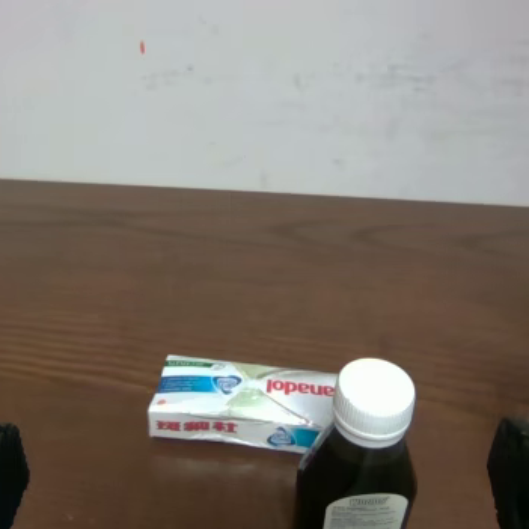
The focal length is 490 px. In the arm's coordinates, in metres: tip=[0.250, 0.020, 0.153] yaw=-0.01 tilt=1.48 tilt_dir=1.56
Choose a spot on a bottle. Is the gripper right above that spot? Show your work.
Bottle: at (354, 475)
Going straight down, the gripper lands: below the picture
Gap right in the picture ≈ 0.046 m
Gap up in the picture ≈ 0.058 m
Picture right, in the arm's axes = (cos(yaw), sin(yaw)) = (cos(-0.01), sin(-0.01)) = (1.000, -0.010)
Picture up, in the arm's axes = (-sin(yaw), cos(yaw)) = (0.010, 1.000)
Move = gap right × picture right + gap up × picture up = 0.046 × (1.000, -0.010) + 0.058 × (0.010, 1.000) = (0.047, 0.058) m
Target = tip + move = (0.250, 0.020) + (0.047, 0.058) = (0.297, 0.078) m
Distance to move = √(0.047² + 0.058²) = 0.075 m
Lined up (within 0.02 m)? 0.075 ≥ 0.02, so no
